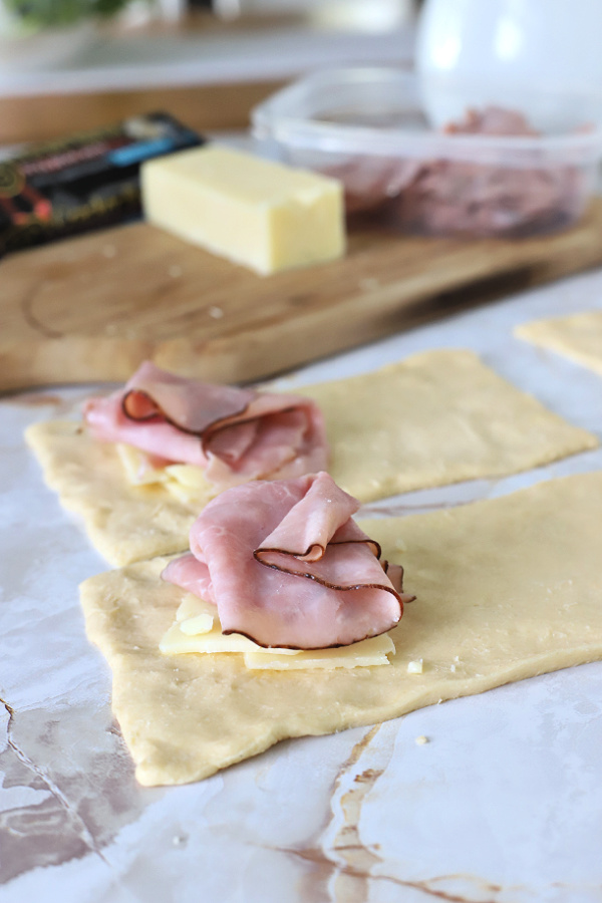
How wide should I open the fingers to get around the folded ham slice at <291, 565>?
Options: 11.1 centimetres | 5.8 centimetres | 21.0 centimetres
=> 5.8 centimetres
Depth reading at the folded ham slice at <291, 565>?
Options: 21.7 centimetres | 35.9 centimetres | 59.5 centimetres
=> 35.9 centimetres
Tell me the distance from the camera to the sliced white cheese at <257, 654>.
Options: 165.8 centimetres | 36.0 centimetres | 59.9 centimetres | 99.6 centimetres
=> 36.0 centimetres
